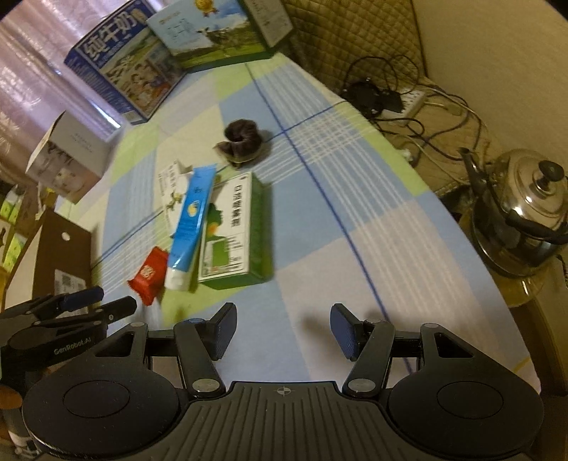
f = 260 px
Prompt: Straight-line distance, the spot at pixel <204, 283> to the green carton at pixel <233, 231>? Don't guess: give N/A if it isn't shown.
Response: It comes to 2.2 in.

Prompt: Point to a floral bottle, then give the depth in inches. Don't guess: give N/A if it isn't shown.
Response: N/A

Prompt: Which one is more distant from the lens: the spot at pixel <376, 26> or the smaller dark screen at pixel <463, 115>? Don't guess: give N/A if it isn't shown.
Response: N/A

